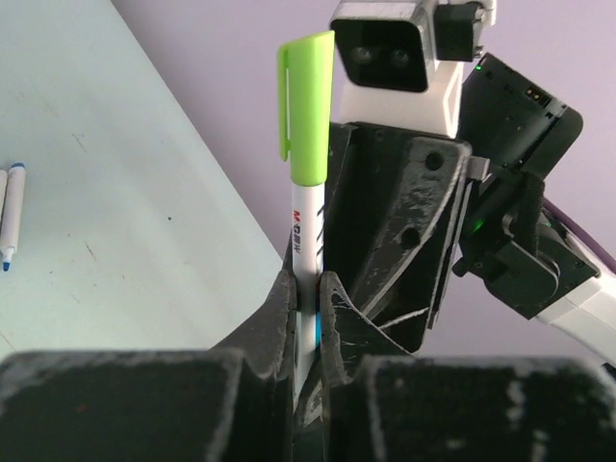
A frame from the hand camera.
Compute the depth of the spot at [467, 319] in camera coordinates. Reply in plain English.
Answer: In this image, the depth of the spot at [467, 319] is roughly 0.702 m.
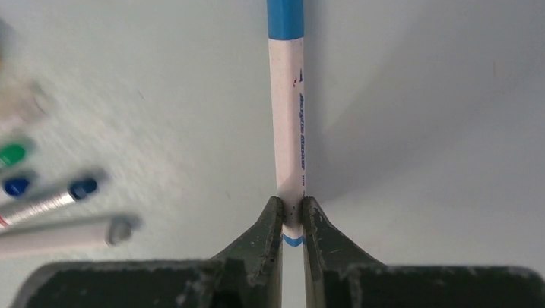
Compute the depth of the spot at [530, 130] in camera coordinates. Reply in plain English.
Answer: In this image, the depth of the spot at [530, 130] is roughly 0.123 m.
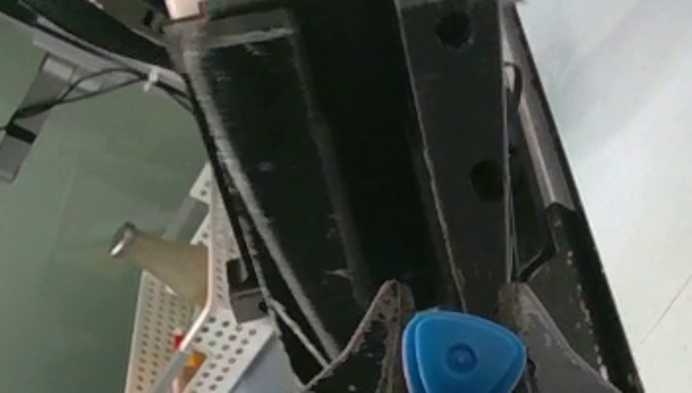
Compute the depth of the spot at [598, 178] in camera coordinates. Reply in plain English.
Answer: In this image, the depth of the spot at [598, 178] is roughly 0.566 m.
